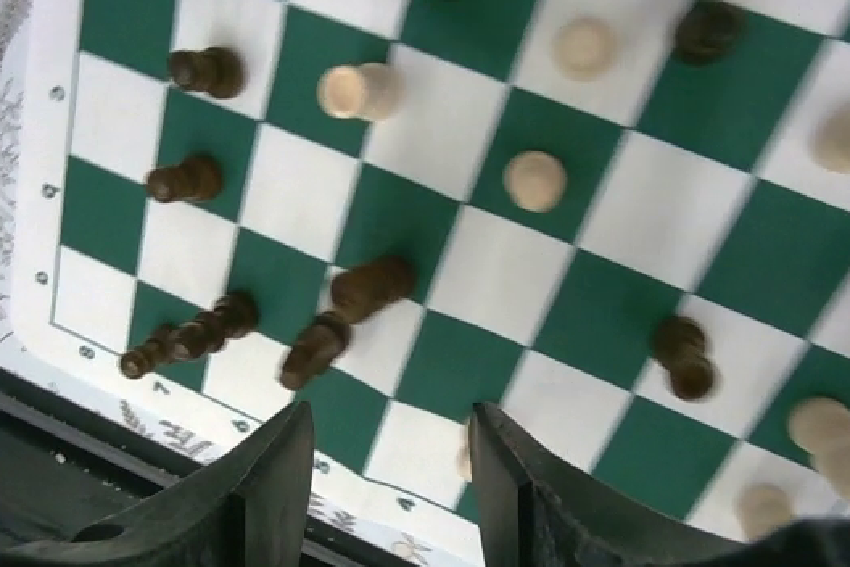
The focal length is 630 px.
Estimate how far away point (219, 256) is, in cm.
23.2
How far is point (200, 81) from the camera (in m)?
0.19
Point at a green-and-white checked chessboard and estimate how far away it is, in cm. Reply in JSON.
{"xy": [701, 211], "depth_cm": 18.3}
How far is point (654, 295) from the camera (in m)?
0.19
